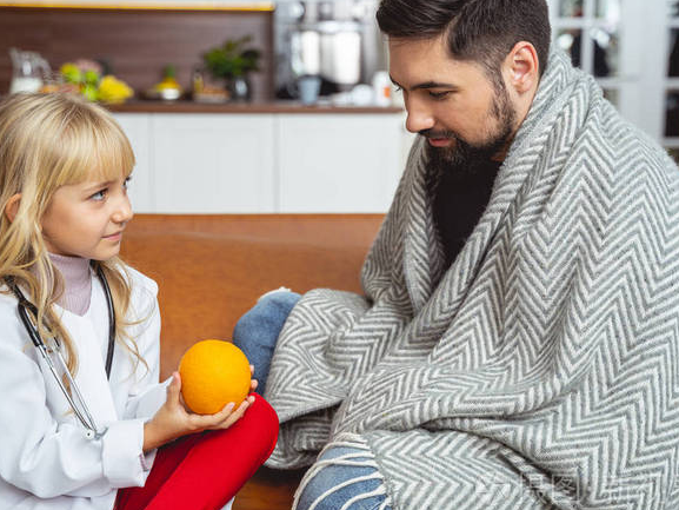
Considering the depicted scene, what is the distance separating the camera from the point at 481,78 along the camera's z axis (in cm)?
136

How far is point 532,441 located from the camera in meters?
1.12

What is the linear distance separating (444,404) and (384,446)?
4.2 inches

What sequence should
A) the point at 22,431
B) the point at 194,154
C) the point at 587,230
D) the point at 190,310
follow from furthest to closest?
1. the point at 194,154
2. the point at 190,310
3. the point at 587,230
4. the point at 22,431

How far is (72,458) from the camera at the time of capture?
1.00 m

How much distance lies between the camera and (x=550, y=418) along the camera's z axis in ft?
3.75

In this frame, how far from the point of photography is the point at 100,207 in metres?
1.09

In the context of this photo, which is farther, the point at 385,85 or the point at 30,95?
the point at 385,85

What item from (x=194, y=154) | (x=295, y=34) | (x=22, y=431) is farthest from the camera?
(x=295, y=34)

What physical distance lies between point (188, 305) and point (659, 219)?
969 millimetres

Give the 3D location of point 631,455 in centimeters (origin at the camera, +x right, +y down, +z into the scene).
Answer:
(39, 27, 109)

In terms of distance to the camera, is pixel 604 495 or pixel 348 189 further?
pixel 348 189

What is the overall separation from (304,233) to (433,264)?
52cm

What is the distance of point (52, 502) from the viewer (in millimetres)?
1055

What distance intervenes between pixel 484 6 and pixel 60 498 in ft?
3.21

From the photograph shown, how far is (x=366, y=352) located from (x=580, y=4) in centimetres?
443

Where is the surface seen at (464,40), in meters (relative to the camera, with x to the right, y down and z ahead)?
(0.20, -0.35, 1.33)

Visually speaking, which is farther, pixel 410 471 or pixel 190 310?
pixel 190 310

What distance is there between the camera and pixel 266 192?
154 inches

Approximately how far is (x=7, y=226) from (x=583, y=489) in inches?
33.0

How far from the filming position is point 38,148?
1.06 meters

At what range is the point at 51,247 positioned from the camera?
1.12m

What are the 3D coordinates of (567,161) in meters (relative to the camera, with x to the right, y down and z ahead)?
(0.35, -0.14, 1.25)
